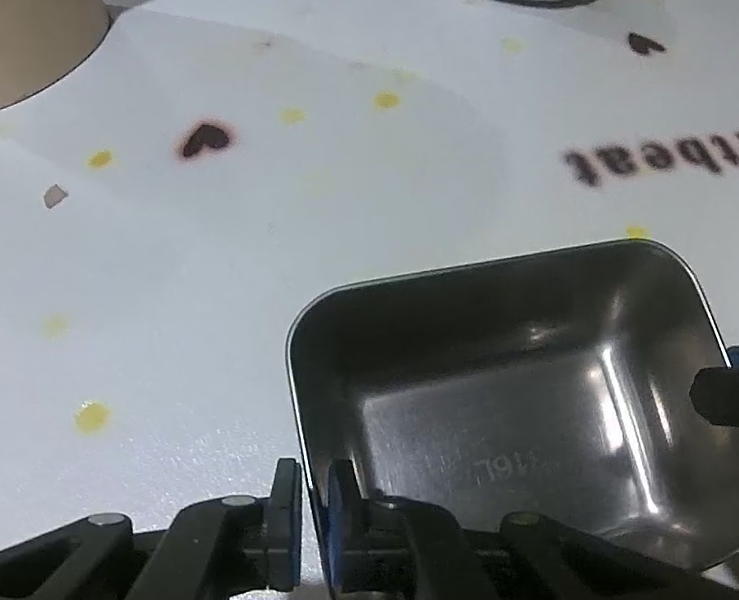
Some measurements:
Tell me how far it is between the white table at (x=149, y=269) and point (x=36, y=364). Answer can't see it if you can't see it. ~0.07 m
